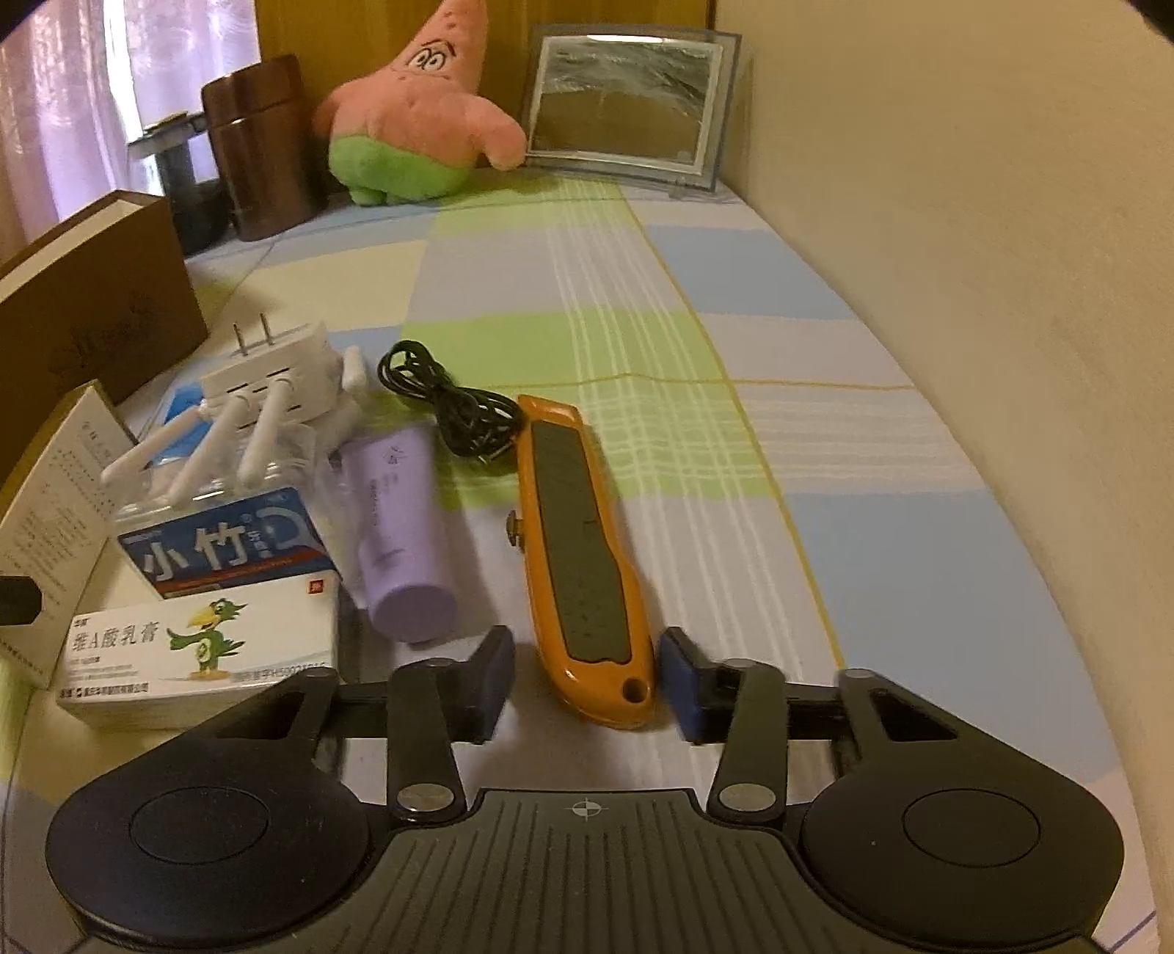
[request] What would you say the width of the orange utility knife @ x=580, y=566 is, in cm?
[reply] 3.2 centimetres.
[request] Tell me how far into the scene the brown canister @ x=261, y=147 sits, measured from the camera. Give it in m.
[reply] 0.385 metres.
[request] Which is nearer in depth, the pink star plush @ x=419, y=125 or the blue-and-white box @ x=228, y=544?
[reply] The blue-and-white box.
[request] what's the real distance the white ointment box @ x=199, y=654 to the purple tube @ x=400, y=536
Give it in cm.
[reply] 8.0 centimetres.
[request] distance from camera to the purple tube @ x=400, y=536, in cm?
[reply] 16.7 centimetres.
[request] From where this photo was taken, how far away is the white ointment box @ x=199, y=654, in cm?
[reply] 13.8 centimetres.
